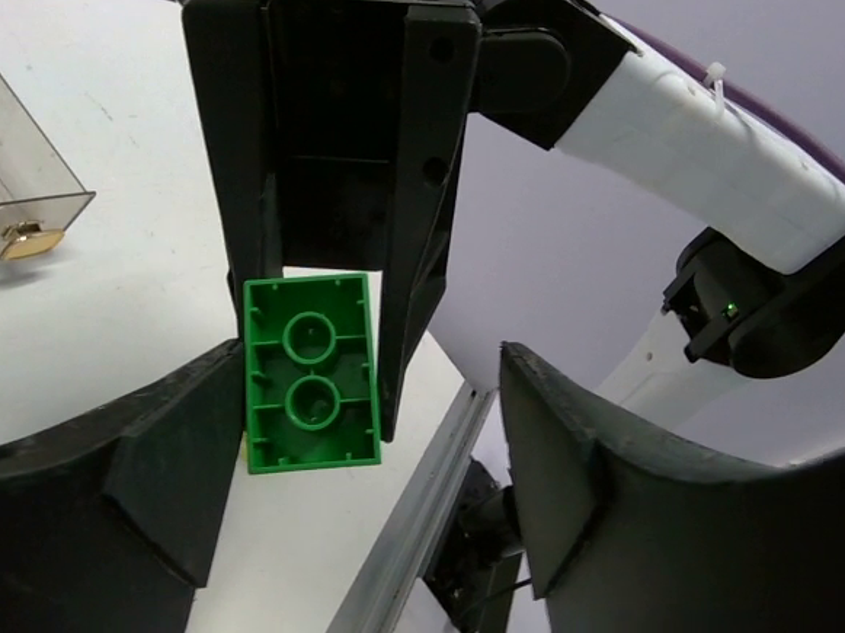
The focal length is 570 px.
**Looking at the image, does the bright green lego at (311, 392) sit to the right of the end effector? Return a boolean.**
false

